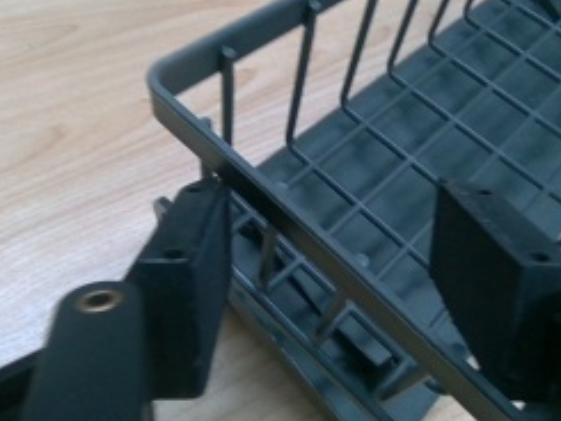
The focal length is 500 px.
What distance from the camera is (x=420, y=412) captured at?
0.155 meters

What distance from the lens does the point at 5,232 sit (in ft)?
0.612

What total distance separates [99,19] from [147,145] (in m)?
0.085

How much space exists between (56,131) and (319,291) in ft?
0.447

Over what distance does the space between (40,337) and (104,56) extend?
13.5 centimetres

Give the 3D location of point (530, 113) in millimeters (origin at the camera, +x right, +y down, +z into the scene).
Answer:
(98, -38, 192)

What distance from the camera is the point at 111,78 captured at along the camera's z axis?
22.9 cm

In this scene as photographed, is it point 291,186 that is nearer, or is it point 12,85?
point 291,186

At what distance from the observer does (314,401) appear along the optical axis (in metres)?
0.147

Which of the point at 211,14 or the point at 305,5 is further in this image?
the point at 211,14

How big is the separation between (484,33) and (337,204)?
114 mm

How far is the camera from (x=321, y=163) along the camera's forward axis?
169mm

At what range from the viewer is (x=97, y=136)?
0.212 m

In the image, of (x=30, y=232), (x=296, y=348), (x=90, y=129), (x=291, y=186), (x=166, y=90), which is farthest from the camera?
(x=90, y=129)

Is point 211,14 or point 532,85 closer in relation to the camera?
point 532,85

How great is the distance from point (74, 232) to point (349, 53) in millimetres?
159

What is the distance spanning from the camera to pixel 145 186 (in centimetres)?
20.3

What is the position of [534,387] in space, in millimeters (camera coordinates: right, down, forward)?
(37, 25, 72)

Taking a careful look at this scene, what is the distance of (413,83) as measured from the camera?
0.197 metres

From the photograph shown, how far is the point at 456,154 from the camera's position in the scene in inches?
7.53

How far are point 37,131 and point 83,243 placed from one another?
0.193ft

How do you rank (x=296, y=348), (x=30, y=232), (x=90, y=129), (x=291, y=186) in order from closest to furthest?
(x=296, y=348) < (x=291, y=186) < (x=30, y=232) < (x=90, y=129)

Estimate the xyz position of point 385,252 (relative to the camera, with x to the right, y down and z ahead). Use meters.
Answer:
(0.035, 0.014, 0.164)
